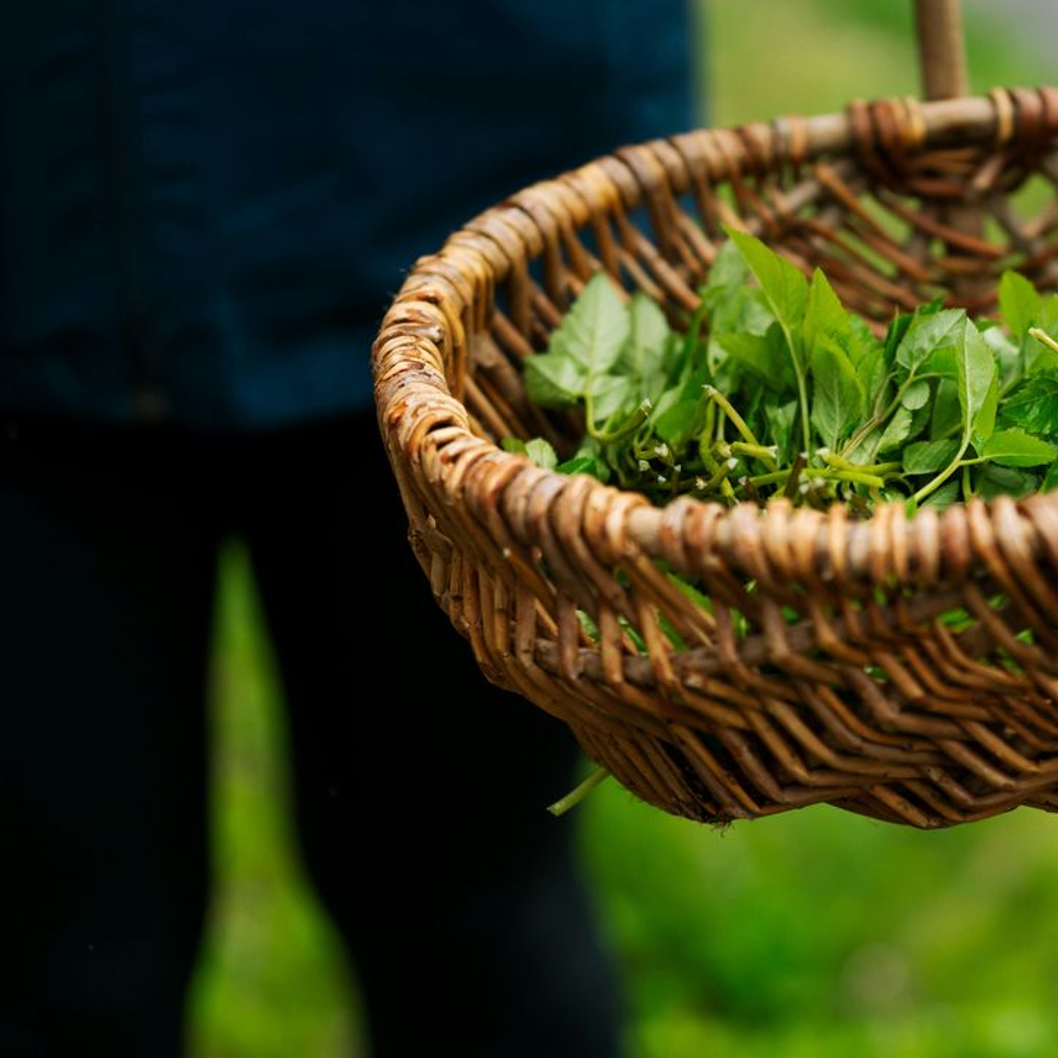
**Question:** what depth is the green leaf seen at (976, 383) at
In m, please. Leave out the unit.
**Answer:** 0.781

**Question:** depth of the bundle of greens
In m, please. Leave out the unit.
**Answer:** 0.779

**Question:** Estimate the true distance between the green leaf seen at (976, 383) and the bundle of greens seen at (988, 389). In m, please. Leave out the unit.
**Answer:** 0.004

